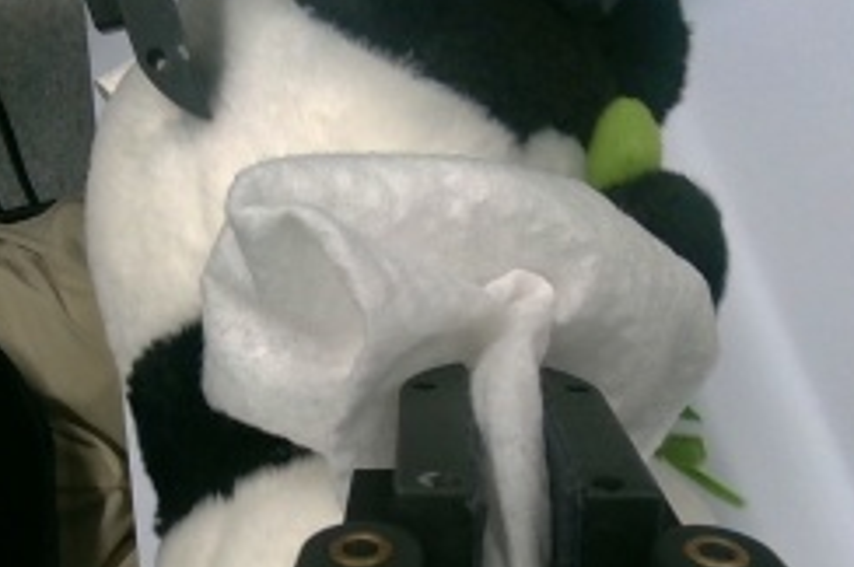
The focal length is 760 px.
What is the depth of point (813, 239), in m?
0.270
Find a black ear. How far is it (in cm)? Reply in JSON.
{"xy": [659, 197], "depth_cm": 14.0}
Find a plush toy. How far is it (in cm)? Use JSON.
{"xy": [456, 103], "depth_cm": 13.8}
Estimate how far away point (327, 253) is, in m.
0.094
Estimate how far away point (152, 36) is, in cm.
12.1
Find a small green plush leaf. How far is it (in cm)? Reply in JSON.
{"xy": [624, 152], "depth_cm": 14.3}
